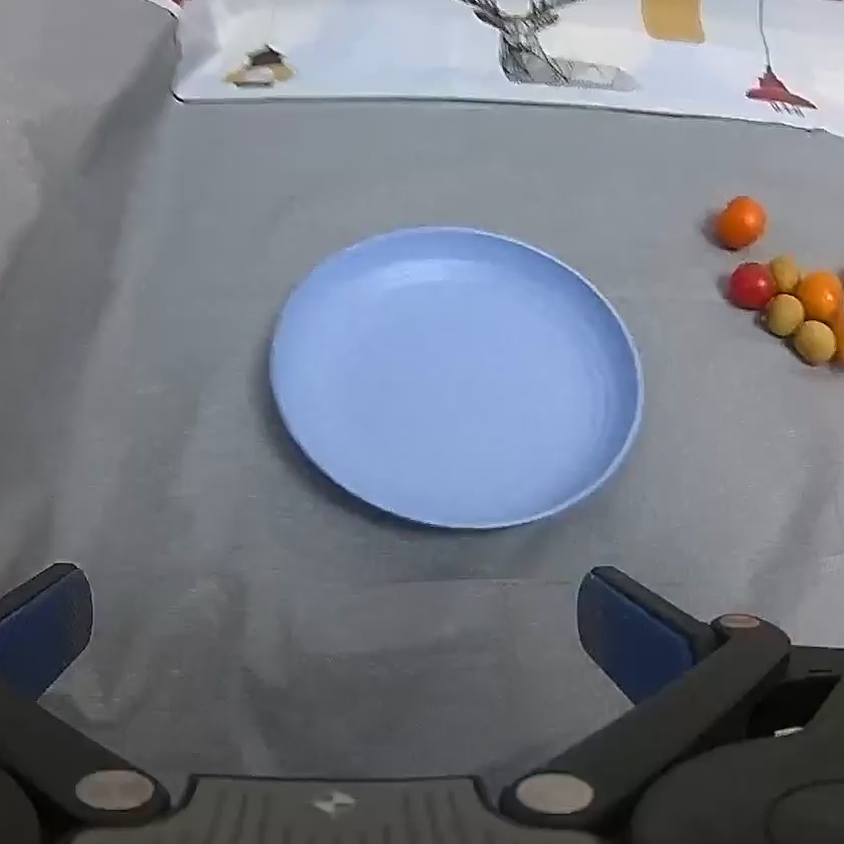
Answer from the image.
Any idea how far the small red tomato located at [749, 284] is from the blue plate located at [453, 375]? A straight line from the small red tomato located at [749, 284] to the blue plate located at [453, 375] would be 213 millimetres long.
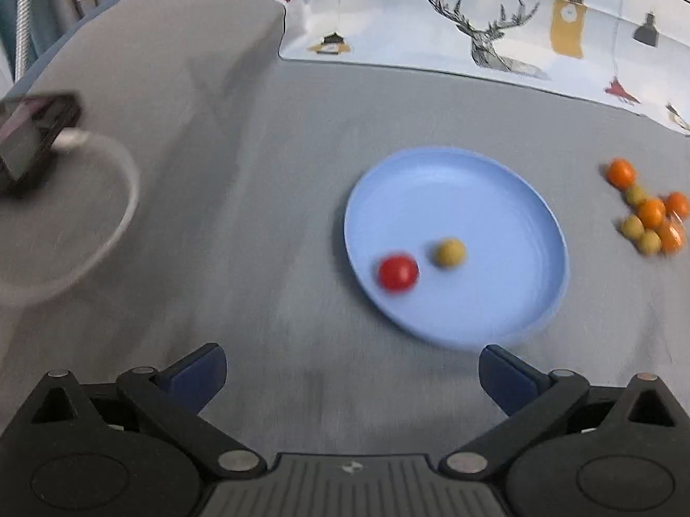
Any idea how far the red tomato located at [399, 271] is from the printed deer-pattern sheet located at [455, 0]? A straight line from the red tomato located at [399, 271] to the printed deer-pattern sheet located at [455, 0] would be 488 millimetres long.
